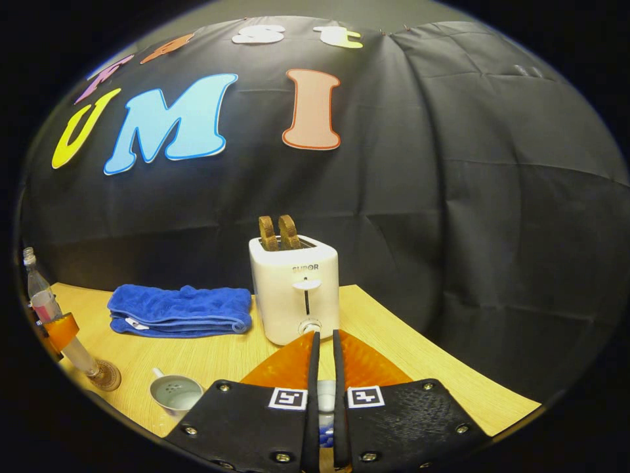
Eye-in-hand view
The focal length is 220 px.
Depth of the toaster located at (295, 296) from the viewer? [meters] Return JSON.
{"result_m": 0.272}
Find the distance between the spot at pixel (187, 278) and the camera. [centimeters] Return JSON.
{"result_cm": 43.5}
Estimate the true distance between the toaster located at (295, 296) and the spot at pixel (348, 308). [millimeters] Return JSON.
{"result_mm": 191}
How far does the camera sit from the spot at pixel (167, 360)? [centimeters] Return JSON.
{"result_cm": 20.0}
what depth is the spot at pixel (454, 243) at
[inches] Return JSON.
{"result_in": 15.8}
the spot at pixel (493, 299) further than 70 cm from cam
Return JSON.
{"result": false}
